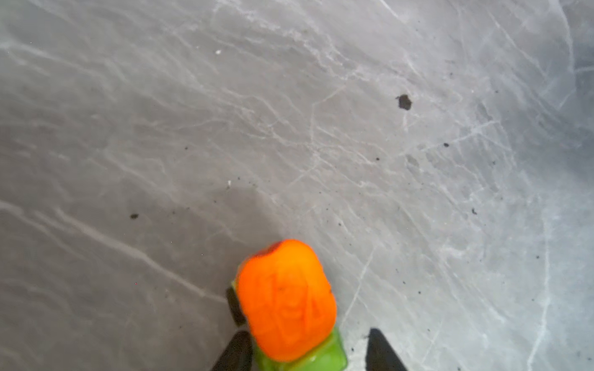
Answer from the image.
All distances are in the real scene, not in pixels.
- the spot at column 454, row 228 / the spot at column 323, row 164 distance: 6.9 cm
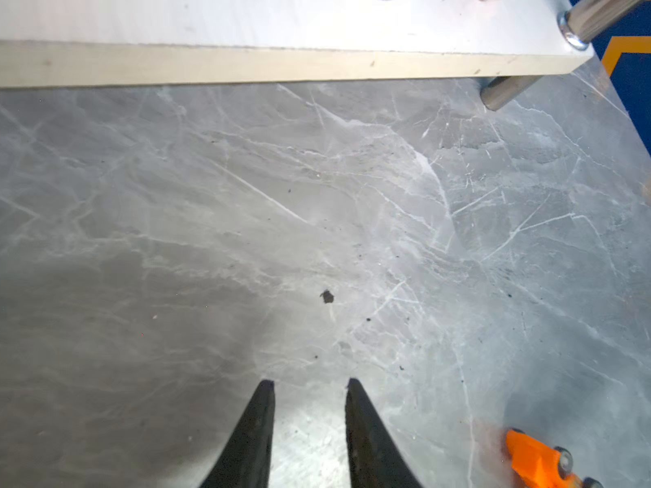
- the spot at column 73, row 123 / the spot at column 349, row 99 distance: 16.4 cm
